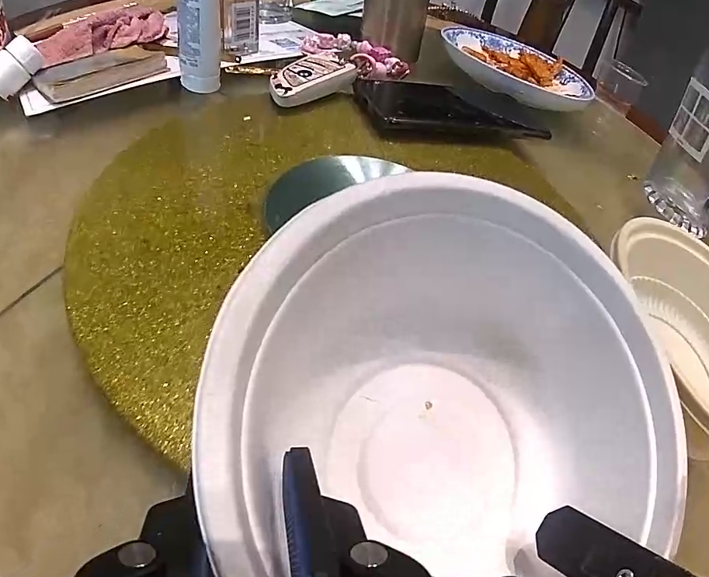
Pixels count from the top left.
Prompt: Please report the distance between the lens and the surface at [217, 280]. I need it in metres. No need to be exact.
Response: 0.22 metres

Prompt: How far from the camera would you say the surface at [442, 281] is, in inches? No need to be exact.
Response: 6 inches

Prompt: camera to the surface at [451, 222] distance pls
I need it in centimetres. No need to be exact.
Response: 15 centimetres

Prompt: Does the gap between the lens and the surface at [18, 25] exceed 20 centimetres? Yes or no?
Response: Yes

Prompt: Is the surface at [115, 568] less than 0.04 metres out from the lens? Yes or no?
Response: No

